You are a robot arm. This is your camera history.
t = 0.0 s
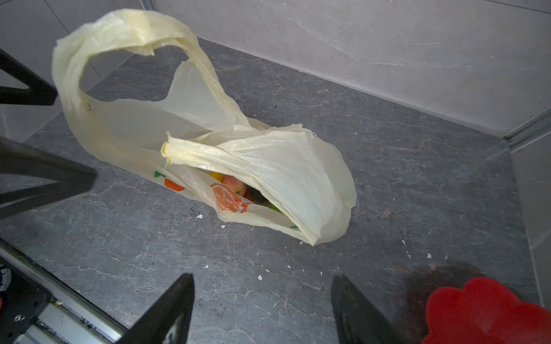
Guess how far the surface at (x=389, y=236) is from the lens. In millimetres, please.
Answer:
386 millimetres
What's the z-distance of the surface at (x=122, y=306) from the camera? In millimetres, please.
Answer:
321 millimetres
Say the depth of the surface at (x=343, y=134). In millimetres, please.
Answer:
502 millimetres
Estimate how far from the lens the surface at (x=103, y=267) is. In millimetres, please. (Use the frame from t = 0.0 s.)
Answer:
347 millimetres
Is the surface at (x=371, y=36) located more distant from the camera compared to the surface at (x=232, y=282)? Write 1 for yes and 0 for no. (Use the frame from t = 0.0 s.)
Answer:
1
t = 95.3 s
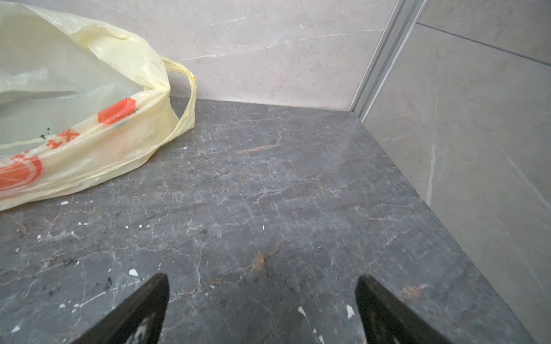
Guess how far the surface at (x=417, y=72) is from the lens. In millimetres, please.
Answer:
374 millimetres
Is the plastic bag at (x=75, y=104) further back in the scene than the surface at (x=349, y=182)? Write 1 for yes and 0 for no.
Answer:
1
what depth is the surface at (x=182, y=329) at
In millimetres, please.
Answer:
160 millimetres
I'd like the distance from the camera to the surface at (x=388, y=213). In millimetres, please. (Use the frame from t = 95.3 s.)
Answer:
275 millimetres
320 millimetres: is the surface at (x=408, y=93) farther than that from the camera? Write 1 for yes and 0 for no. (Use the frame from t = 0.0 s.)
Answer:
1
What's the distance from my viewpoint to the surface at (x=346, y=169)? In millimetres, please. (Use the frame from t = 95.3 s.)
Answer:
329 millimetres
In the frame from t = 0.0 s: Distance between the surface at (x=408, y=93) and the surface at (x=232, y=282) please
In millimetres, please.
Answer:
661 millimetres
